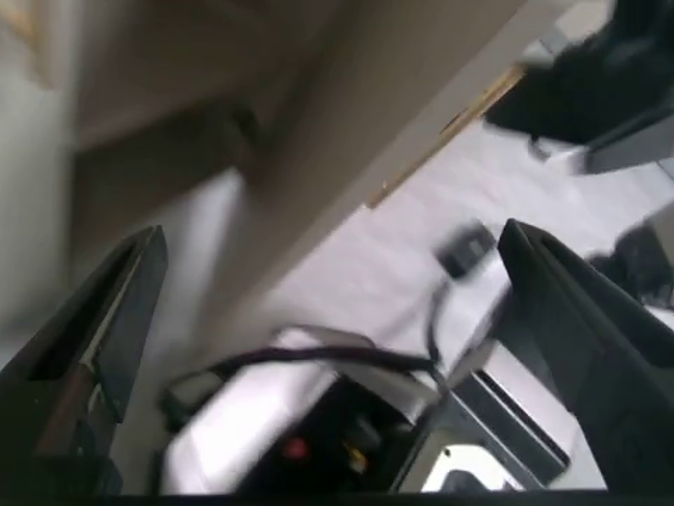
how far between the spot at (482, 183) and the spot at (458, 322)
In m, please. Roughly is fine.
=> The distance is about 0.50m.
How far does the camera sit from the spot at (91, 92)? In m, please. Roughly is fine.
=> 0.43m or so.
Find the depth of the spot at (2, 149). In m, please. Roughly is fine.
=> I'd say 0.33m.
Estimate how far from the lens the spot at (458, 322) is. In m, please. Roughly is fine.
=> Maybe 1.15m.
